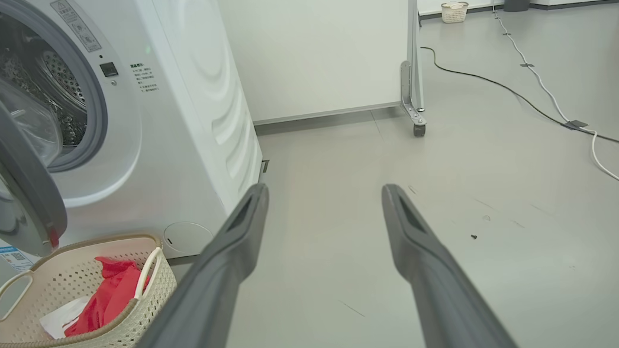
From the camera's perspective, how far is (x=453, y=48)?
1.827 metres

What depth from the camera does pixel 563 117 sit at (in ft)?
3.081

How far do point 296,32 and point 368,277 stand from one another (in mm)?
767

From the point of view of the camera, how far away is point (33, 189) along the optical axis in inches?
12.60

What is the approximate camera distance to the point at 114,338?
44.4 centimetres

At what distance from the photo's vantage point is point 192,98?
54.2 centimetres

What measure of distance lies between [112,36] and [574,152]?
1.087 meters

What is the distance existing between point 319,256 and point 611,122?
1.008 metres

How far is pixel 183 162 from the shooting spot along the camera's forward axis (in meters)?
0.543

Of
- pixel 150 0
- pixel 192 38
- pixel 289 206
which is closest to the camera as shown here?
pixel 150 0

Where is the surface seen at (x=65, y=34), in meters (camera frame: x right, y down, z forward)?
(-0.357, -0.205, 0.428)

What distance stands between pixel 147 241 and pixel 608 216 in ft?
3.201

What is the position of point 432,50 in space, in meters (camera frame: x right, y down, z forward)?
(0.775, -0.780, 1.868)

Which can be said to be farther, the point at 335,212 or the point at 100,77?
the point at 335,212

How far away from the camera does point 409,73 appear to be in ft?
3.260

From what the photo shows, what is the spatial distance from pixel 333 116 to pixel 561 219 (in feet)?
2.839

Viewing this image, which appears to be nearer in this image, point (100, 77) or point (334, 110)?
point (100, 77)

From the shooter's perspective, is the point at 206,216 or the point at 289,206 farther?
the point at 289,206

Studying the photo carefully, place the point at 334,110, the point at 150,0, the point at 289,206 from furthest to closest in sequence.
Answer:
the point at 334,110
the point at 289,206
the point at 150,0

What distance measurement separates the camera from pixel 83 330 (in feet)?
1.684

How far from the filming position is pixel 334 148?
1.047m

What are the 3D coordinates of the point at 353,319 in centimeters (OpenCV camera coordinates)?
(7.9, 26.3, 51.2)

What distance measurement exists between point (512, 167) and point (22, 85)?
1.084m
